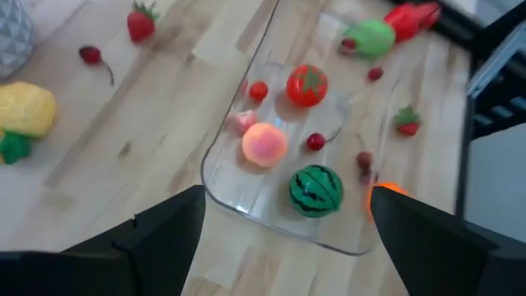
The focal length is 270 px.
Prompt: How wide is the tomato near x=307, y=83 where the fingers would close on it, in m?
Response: 0.054 m, roughly.

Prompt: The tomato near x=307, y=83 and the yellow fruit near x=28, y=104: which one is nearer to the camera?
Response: The yellow fruit, it seems.

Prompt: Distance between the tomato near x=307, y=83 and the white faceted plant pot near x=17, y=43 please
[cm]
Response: I get 31.9 cm.

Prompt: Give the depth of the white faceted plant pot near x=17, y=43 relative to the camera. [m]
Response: Its depth is about 0.275 m.

